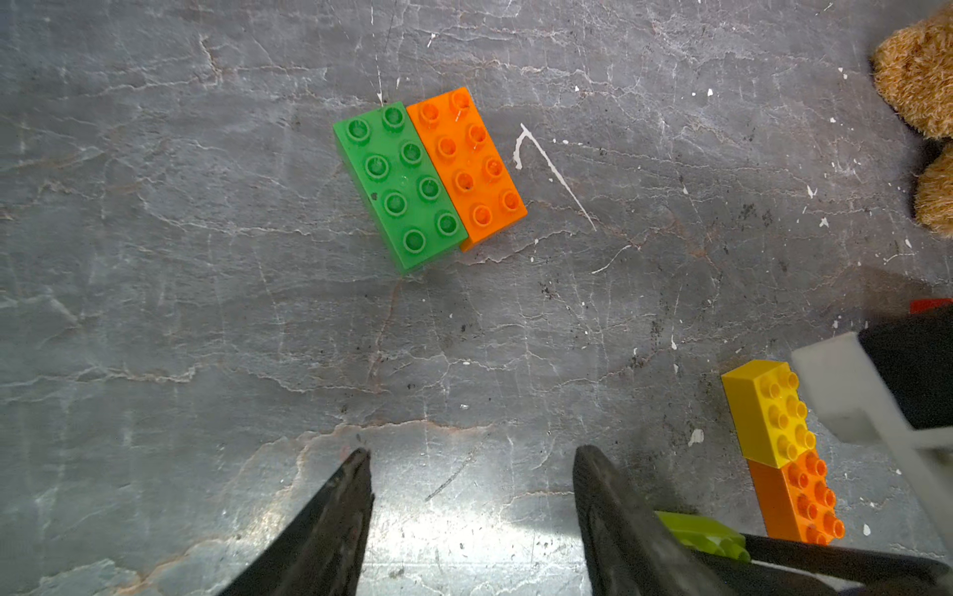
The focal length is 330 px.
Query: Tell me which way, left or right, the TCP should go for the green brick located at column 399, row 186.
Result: The green brick located at column 399, row 186? left.
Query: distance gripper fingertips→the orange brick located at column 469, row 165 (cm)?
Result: 11.6 cm, roughly.
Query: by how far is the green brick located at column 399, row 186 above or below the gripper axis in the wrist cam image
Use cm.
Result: It's 5.9 cm up.
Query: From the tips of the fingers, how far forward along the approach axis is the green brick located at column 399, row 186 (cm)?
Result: 8.1 cm or so.
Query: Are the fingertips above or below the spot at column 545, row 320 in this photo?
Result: In the photo, the fingertips are below the spot at column 545, row 320.
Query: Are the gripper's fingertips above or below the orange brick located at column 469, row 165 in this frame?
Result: In the frame, the gripper's fingertips are below the orange brick located at column 469, row 165.
